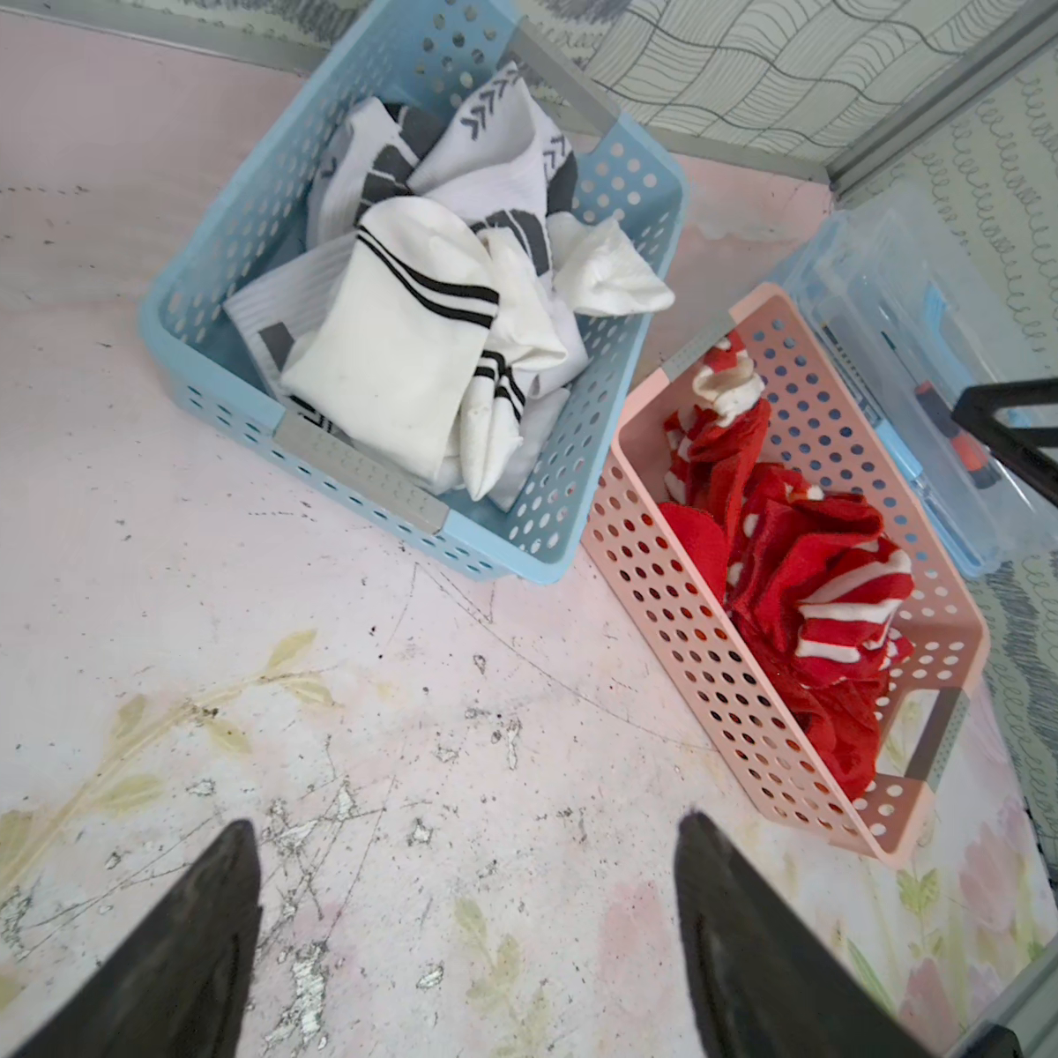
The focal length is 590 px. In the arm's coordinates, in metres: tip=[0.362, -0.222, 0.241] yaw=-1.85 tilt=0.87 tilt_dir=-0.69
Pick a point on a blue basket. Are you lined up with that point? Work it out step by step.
Blue basket: at (356, 477)
Going straight down, the gripper lands at: (272, 764)
Gap right in the image ≈ 0.011 m
Gap up in the image ≈ 0.109 m
Image right, in the arm's axes = (cos(yaw), sin(yaw)) = (cos(-1.85), sin(-1.85)) = (-0.276, -0.961)
Image up, in the arm's axes = (-sin(yaw), cos(yaw)) = (0.961, -0.276)
Move = gap right · image right + gap up · image up = 0.011 · (-0.276, -0.961) + 0.109 · (0.961, -0.276) = (0.102, -0.041) m
New position = tip + move = (0.362, -0.222) + (0.102, -0.041) = (0.464, -0.263) m
Length of the move = √(0.102² + (-0.041)²) = 0.110 m
Lined up (within 0.02 m)? 0.110 ≥ 0.02, so no
